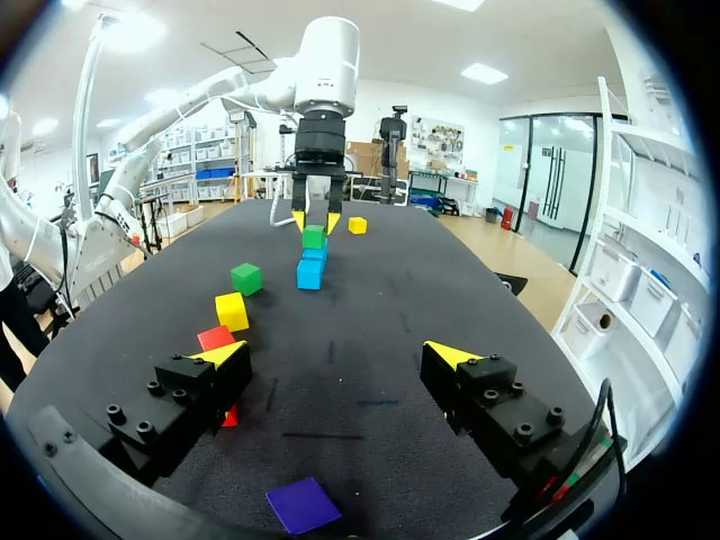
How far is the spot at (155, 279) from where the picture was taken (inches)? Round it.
12 in.
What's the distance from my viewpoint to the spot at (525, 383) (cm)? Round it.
17 cm.
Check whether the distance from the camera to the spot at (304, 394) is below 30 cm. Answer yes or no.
Yes.
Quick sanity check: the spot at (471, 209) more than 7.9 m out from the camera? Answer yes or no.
No.
